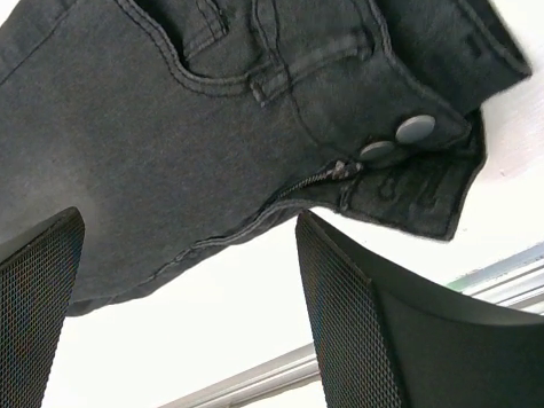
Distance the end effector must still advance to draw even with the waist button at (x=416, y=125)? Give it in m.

0.073 m

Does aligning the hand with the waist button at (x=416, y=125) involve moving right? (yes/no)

yes

